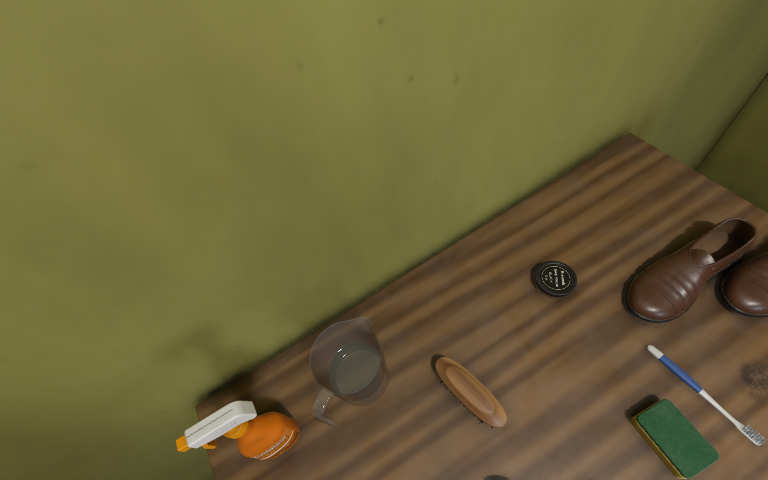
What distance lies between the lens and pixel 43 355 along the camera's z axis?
486mm

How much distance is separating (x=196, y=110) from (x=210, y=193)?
4.19 inches

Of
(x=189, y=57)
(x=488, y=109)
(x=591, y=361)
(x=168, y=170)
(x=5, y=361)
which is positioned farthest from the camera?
(x=591, y=361)

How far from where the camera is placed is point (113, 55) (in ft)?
1.04

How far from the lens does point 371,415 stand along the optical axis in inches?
27.11

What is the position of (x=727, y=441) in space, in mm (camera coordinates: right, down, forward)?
(536, 315, 587)

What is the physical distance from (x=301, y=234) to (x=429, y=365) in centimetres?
35.6

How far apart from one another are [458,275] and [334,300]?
0.27m

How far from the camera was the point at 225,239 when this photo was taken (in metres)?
0.52

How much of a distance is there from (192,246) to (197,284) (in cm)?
7.8

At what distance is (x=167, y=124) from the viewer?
375 mm

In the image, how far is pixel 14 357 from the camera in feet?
1.53

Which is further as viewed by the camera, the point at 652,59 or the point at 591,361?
the point at 652,59

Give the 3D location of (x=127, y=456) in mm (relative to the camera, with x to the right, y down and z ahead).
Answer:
(-521, 439, 764)

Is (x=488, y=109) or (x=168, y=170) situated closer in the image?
(x=168, y=170)

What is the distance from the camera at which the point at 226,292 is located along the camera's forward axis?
58.8 centimetres

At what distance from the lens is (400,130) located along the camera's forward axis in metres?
0.55

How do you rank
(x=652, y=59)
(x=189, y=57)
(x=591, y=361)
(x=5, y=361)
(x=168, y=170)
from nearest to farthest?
(x=189, y=57), (x=168, y=170), (x=5, y=361), (x=591, y=361), (x=652, y=59)

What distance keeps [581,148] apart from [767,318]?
478mm

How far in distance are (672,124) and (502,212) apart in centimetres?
66.4

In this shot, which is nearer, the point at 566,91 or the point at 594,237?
the point at 566,91

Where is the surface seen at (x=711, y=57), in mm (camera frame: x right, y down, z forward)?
(821, -458, 944)

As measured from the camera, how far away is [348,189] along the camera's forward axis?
57.6cm
